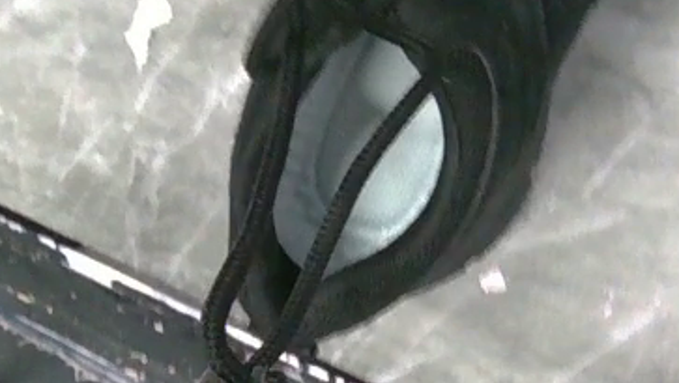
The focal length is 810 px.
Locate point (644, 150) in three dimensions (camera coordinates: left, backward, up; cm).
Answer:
(-10.2, -28.3, 1.3)

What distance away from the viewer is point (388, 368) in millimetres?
357

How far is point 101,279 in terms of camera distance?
0.409 metres

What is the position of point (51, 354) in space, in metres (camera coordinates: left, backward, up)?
(0.162, -0.437, -0.091)

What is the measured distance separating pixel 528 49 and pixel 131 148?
216 mm

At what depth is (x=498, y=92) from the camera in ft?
0.679

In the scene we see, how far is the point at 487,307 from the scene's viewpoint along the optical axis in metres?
0.326

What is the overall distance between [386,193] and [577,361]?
10.1 centimetres

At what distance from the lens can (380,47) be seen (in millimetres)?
296

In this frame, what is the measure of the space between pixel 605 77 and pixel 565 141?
0.025 m

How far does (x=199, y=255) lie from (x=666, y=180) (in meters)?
0.202

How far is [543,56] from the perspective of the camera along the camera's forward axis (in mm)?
211

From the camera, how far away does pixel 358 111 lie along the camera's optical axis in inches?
12.11

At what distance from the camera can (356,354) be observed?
36.1 cm

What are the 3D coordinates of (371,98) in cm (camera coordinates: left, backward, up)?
(-1.1, -30.4, 3.3)

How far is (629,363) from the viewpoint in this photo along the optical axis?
311 mm
